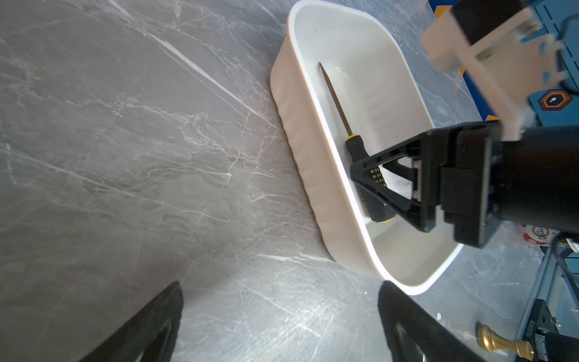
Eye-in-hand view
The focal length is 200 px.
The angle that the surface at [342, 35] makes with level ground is 85 degrees.
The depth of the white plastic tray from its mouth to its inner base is 63mm.
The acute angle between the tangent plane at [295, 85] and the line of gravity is 10 degrees.
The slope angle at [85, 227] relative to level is 0 degrees.
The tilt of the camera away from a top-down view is 33 degrees.
